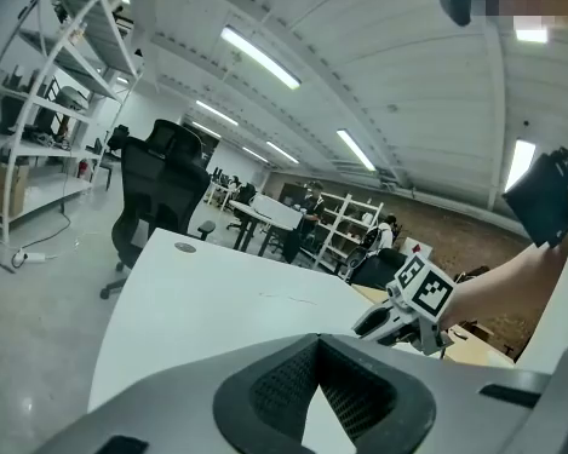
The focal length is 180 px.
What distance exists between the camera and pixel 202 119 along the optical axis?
17.925ft

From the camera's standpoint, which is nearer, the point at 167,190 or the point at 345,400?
the point at 345,400

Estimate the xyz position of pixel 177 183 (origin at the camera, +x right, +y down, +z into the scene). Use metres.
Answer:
(-0.515, -0.215, 0.842)

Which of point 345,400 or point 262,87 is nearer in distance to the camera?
point 345,400

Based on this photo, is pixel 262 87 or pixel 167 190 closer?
pixel 167 190

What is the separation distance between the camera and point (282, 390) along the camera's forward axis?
0.066 meters

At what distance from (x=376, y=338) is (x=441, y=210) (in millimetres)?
4218

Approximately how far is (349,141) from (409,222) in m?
2.206

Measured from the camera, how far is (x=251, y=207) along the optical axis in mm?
2745

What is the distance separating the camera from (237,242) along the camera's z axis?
287.8 centimetres

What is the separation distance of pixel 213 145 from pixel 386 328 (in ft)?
22.226

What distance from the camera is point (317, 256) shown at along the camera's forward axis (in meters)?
4.355

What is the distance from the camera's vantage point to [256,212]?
99.07 inches

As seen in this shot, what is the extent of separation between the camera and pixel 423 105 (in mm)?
1694

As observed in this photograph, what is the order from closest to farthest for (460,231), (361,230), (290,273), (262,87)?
(290,273)
(460,231)
(262,87)
(361,230)

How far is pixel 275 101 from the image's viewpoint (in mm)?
3515

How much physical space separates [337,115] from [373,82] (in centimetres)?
115.9

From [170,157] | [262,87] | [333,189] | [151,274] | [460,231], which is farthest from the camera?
[333,189]

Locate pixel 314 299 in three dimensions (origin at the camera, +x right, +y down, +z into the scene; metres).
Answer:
(0.085, 0.212, 0.501)

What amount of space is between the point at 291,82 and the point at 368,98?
1.090 m

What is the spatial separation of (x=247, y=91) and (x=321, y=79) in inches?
78.13

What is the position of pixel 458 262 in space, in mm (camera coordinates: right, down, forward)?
(3195, 585, 2425)

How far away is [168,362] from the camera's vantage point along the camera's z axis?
0.518ft
